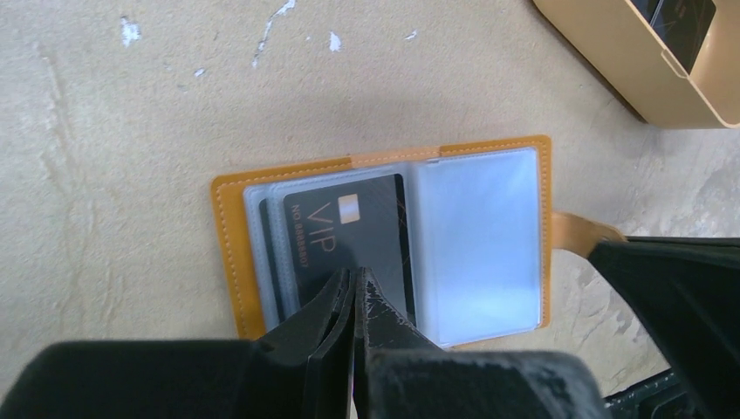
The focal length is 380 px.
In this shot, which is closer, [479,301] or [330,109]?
[330,109]

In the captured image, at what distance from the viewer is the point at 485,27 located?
0.181 m

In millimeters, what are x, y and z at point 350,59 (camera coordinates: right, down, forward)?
(-10, -63, 155)

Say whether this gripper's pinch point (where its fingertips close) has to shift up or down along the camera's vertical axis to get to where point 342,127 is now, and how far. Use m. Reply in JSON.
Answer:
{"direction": "up", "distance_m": 0.061}

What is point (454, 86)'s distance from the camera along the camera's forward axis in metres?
0.179

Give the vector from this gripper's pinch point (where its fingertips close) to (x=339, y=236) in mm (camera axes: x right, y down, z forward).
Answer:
(-7, -16, 1)

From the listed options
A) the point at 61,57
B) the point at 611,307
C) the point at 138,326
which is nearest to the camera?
the point at 61,57

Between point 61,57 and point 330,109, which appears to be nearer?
point 61,57

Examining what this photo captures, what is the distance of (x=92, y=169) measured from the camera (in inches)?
4.81

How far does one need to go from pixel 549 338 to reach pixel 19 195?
27.3cm

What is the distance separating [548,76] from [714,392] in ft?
0.523

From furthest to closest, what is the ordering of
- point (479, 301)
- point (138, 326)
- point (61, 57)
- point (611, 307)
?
point (611, 307) > point (479, 301) > point (138, 326) > point (61, 57)

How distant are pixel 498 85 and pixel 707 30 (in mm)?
177

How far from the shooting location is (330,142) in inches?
6.17

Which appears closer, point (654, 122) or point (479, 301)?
point (479, 301)

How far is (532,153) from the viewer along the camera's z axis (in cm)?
17.6

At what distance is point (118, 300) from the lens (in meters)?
0.132

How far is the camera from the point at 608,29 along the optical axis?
0.579 ft

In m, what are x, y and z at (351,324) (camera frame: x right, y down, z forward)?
(-0.006, 0.027, 0.090)

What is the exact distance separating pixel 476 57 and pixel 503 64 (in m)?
0.017

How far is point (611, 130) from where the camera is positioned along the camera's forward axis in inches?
9.30

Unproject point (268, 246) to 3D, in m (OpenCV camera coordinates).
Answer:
(-0.040, 0.012, 0.140)

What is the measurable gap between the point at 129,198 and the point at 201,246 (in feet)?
0.095

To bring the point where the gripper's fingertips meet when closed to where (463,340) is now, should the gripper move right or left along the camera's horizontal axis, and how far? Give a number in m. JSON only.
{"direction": "right", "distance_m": 0.050}

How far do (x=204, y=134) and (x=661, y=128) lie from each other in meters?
0.269

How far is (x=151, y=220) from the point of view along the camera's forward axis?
0.132 meters

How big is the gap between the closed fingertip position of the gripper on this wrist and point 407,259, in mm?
27
